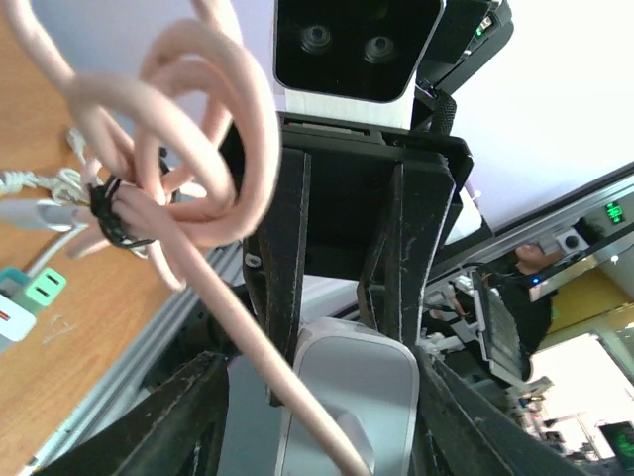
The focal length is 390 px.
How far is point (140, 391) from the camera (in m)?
0.491
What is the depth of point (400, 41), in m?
0.117
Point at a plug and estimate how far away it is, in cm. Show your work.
Pixel: (43, 290)
Endpoints: (31, 282), (52, 303)
Size in pixels = √((52 - 31)² + (303 - 282)²) = 30 px
Actual size ≈ 2.7 cm
Distance = focal length × actual size / size in pixels = 390 × 2.7 / 30 = 35.1 cm
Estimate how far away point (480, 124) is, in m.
0.684
